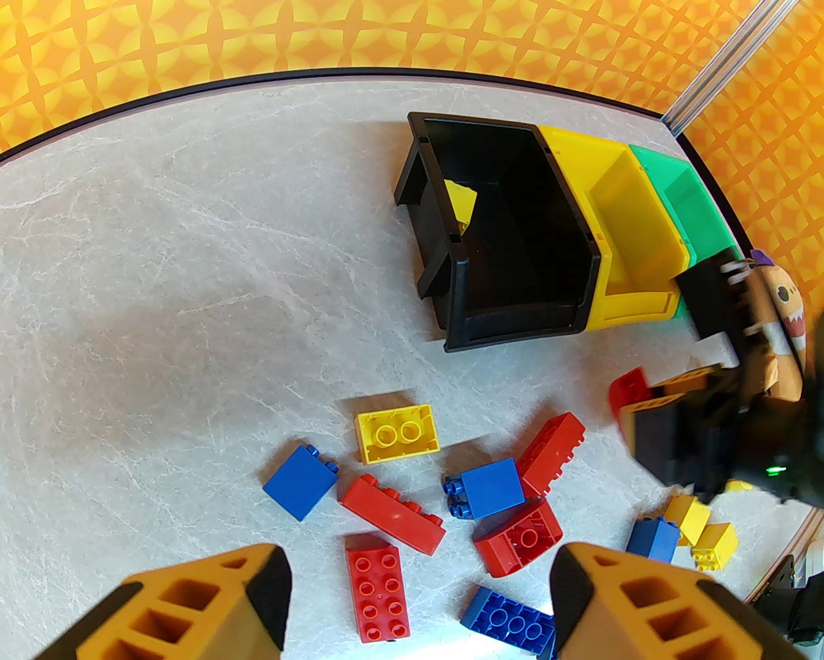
Operator: Which sideways move, left or right, lines the gripper up with the black bin at (519, 276)?
Robot: right
Operator: If the gripper moves right, does it get farther from the blue lego at (299, 485)? Yes or no?
Robot: Yes
Operator: Judging by the camera view, is the yellow lego at (399, 432) within 10 centimetres of the gripper's fingertips, straight-line? Yes or no?
Robot: No
Operator: Up or down: where is the yellow lego at (399, 432) in the image relative to the black bin at (519, 276)?
Robot: down
Operator: To get the blue lego at (299, 485) onto the black bin at (519, 276), is the required image direction down or up?
Robot: up
